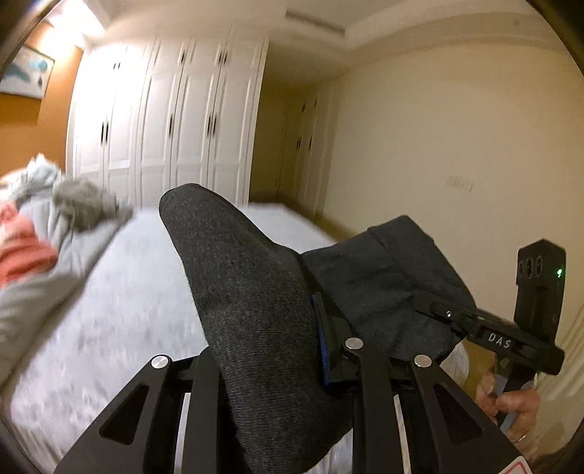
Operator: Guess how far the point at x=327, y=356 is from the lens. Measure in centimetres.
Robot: around 7.4 cm
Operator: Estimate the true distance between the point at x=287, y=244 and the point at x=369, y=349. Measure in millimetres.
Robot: around 1096 mm
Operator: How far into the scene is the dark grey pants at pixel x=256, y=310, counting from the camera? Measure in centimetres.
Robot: around 7.7 cm
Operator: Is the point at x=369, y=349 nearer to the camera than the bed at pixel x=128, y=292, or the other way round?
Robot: the point at x=369, y=349
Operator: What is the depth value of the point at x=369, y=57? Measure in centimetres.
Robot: around 190.6 cm
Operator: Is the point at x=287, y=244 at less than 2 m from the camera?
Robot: yes
